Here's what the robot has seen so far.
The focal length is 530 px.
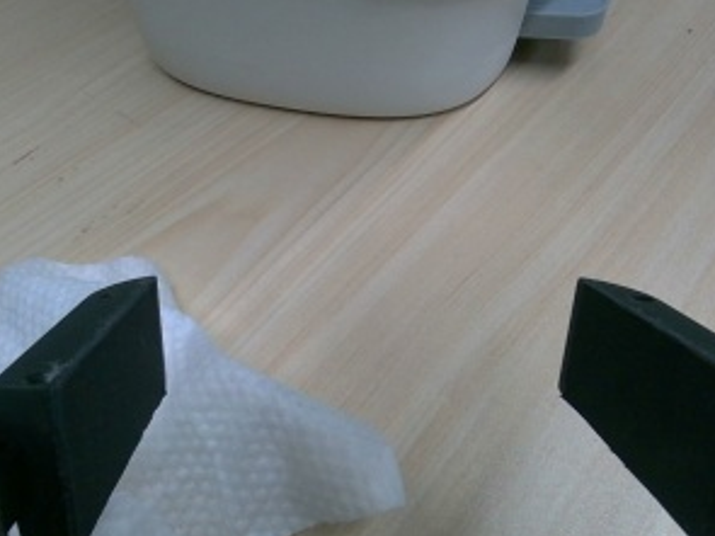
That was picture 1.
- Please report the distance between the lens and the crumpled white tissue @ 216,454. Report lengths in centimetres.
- 12.8 cm
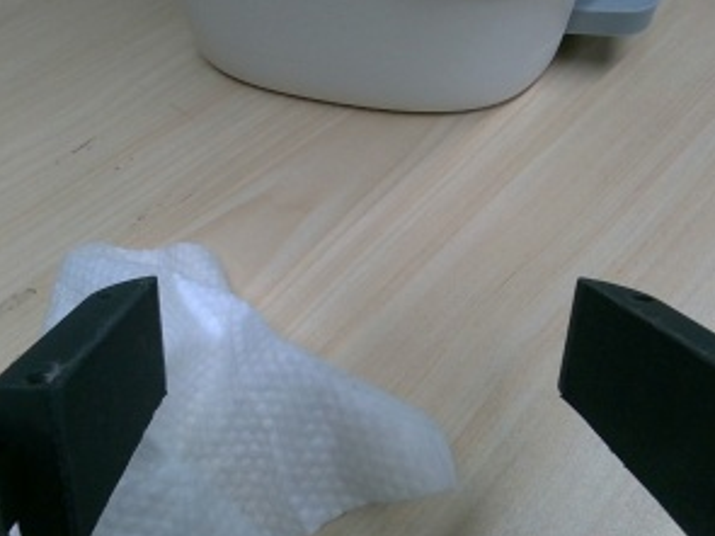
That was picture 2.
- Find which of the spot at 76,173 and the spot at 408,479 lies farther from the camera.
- The spot at 76,173
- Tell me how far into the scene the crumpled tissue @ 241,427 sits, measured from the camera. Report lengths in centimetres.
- 13.6 cm
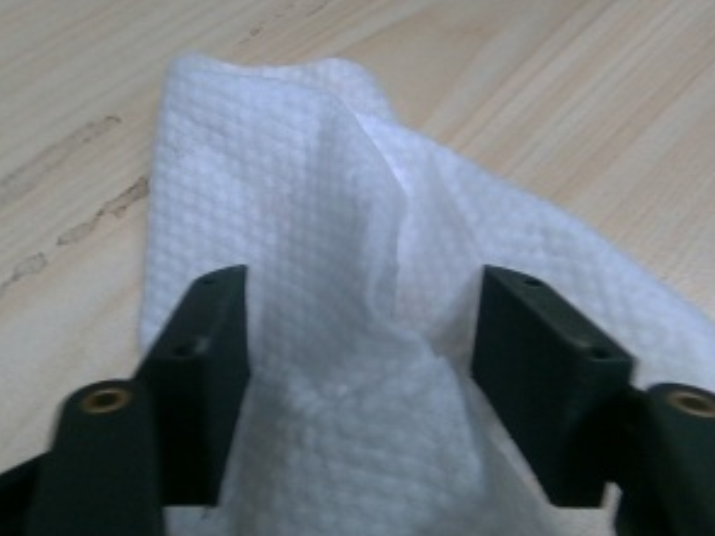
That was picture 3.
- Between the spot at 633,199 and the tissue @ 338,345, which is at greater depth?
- The spot at 633,199
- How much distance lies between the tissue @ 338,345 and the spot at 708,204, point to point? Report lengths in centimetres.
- 10.1 cm
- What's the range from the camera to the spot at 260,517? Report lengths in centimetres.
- 8.2 cm
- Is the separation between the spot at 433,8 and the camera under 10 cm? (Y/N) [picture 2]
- N
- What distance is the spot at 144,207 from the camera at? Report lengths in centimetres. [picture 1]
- 19.9 cm
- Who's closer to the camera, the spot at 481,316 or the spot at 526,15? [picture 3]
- The spot at 481,316
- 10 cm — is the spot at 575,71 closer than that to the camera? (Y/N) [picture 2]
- N
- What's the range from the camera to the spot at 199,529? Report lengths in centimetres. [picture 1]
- 12.3 cm
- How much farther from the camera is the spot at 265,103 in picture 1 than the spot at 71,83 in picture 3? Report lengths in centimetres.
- 8.8 cm
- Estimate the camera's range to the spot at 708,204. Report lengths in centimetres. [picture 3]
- 13.3 cm
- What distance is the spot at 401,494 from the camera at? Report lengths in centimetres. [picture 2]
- 12.7 cm
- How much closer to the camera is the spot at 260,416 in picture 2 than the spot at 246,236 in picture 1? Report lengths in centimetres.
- 5.4 cm
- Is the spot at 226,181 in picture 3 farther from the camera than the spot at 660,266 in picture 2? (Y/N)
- N
